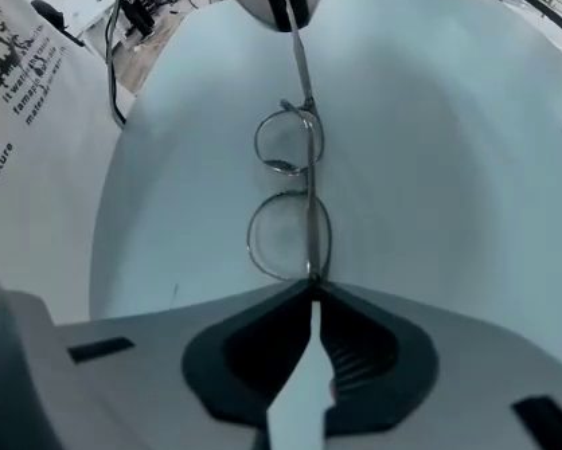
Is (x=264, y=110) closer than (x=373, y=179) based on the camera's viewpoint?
No

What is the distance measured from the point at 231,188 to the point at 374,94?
0.488ft

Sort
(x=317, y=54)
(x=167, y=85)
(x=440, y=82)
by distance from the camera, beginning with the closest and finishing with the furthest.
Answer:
(x=440, y=82), (x=317, y=54), (x=167, y=85)

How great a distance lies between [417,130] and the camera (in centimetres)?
12.7

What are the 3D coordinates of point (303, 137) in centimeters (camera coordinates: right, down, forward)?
(1.6, -6.9, 15.0)

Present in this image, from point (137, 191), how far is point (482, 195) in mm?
296

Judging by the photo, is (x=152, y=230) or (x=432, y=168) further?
(x=152, y=230)

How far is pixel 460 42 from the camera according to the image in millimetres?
131

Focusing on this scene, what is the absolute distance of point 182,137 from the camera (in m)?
0.182

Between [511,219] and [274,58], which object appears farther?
[274,58]

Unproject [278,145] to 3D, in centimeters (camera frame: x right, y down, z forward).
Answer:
(-0.3, -6.2, 15.3)

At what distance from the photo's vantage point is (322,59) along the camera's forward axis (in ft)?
0.547

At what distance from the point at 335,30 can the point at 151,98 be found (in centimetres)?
25.5

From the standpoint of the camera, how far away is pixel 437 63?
0.134 metres

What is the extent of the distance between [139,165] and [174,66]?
16.2 centimetres

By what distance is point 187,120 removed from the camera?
0.186 m

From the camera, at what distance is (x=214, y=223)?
152 millimetres

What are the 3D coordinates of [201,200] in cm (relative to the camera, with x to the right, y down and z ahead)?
(-6.3, -1.8, 16.0)

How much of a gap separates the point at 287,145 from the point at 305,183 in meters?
0.037

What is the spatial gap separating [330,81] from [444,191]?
144mm

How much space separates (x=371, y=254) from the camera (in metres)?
0.120

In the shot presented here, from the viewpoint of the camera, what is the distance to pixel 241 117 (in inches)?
6.67

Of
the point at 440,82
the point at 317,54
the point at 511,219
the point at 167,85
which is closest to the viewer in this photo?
the point at 511,219
